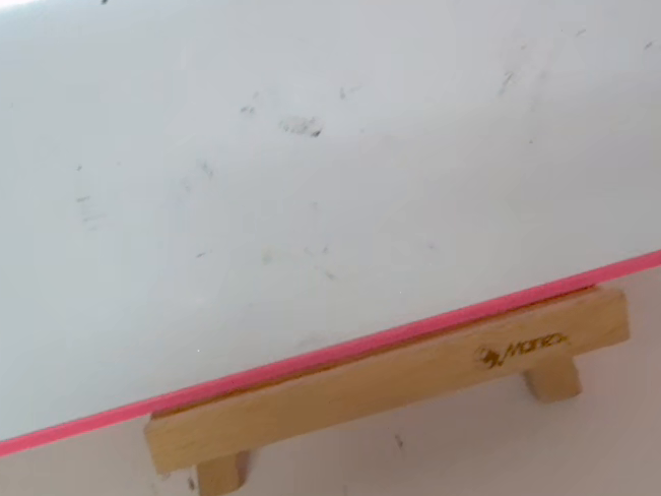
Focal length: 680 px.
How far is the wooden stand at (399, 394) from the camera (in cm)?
26.6
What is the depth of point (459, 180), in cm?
26.9
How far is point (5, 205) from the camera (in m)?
0.257
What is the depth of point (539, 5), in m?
0.251
